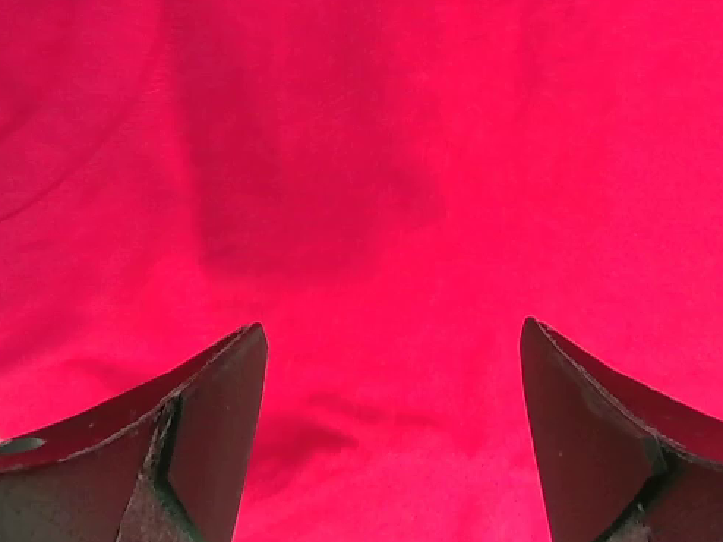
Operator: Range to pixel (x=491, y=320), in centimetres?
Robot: 19.5 centimetres
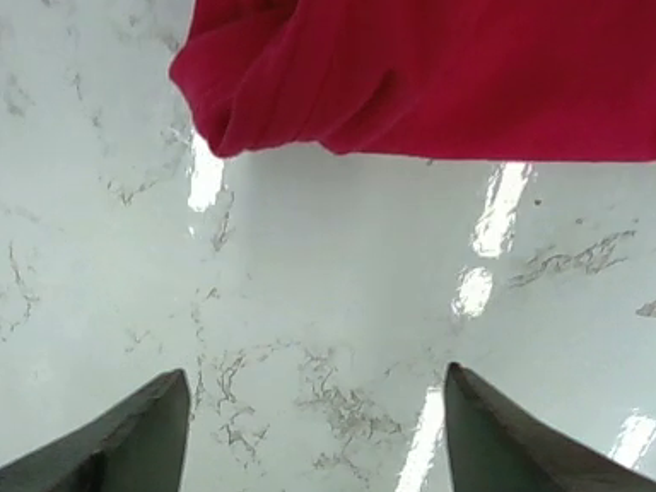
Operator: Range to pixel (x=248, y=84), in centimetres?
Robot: 15.4 centimetres
